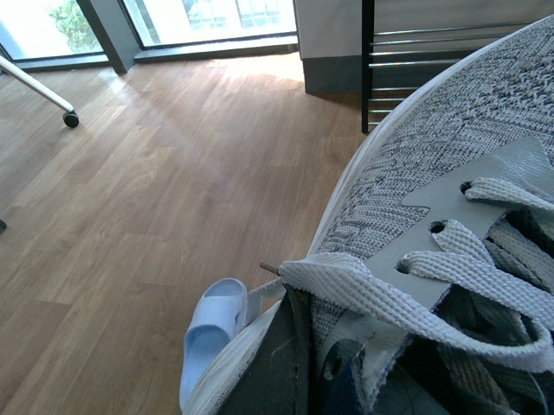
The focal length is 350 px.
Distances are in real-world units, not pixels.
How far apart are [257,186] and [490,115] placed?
2.509ft

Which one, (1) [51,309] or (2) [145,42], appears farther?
(2) [145,42]

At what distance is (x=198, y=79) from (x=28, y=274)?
3.107ft

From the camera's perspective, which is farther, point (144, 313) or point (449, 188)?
point (144, 313)

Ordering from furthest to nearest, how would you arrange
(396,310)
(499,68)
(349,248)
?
(499,68) > (349,248) > (396,310)

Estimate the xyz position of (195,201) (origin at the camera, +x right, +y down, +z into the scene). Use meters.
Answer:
(-0.203, -0.029, 0.861)

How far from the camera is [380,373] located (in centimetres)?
6.1

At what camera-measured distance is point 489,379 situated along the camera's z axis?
0.074 meters

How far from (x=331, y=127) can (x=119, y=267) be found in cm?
66.2

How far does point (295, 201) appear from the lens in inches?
31.47

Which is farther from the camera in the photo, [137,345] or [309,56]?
[309,56]

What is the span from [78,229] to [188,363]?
1.822 ft

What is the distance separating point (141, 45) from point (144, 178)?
3.224 ft

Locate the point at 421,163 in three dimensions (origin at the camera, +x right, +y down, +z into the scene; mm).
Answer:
(43, -14, 101)

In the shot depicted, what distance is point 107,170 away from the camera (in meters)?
1.032

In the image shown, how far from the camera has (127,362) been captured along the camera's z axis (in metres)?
0.609

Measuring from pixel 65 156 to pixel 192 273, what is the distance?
2.452ft

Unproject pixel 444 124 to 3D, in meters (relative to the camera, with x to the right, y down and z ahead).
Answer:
(0.053, -0.028, 0.109)

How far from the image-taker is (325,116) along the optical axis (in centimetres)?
103.6

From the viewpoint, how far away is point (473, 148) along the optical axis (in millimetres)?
97

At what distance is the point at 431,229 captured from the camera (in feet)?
0.268

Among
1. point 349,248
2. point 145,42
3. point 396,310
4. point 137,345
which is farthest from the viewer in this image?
point 145,42

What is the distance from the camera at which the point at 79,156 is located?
1.117 meters
